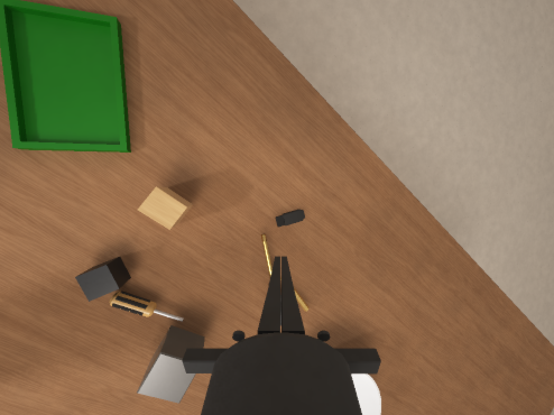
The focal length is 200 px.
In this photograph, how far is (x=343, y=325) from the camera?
36.5cm

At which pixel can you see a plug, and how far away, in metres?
(291,218), 0.315 metres

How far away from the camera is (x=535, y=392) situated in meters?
0.540

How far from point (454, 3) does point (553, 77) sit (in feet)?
3.664

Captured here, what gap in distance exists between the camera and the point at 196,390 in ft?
1.006

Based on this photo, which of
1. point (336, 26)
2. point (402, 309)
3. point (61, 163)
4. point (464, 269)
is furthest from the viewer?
point (336, 26)

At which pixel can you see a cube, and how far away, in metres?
(103,278), 0.237 metres

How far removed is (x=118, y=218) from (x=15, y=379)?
0.737 feet

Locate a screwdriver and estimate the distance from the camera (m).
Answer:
(137,305), 0.261 m

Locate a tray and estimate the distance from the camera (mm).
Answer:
[63, 77], 236 mm

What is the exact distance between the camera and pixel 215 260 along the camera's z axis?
0.981 ft

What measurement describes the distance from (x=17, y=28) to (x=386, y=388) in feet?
2.531

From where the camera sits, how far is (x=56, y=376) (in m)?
0.260

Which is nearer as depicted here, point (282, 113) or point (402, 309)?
point (282, 113)

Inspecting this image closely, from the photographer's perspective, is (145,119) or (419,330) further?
(419,330)

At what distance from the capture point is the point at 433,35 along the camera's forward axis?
1224mm

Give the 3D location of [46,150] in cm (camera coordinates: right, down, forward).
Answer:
(-27.0, -6.7, 24.0)

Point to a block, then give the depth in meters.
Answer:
[165, 206], 0.233 meters

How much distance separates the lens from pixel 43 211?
24.4 cm

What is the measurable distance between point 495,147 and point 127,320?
220.4 centimetres

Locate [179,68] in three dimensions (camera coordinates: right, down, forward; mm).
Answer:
(-128, -184, 268)

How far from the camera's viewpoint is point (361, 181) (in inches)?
13.85
